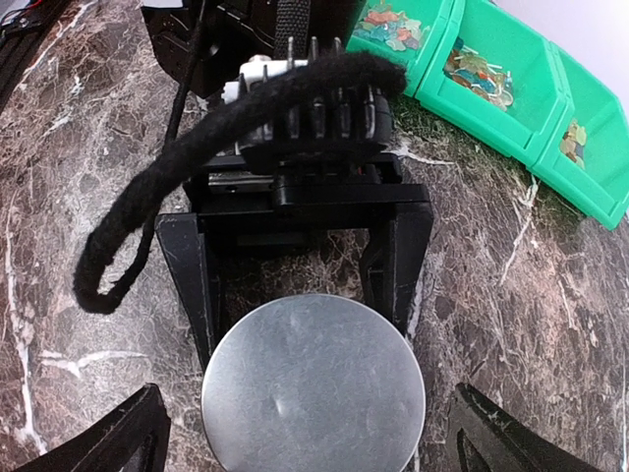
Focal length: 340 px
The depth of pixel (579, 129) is 31.3 centimeters.
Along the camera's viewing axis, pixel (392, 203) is 14.1 centimeters out.
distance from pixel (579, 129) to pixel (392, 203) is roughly 37.3 centimeters
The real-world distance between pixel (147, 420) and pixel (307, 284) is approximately 13.0 centimeters.
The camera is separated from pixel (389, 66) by 6.4 centimeters.
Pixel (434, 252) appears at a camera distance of 22.3 centimeters.
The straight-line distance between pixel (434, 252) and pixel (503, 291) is 6.5 centimeters.
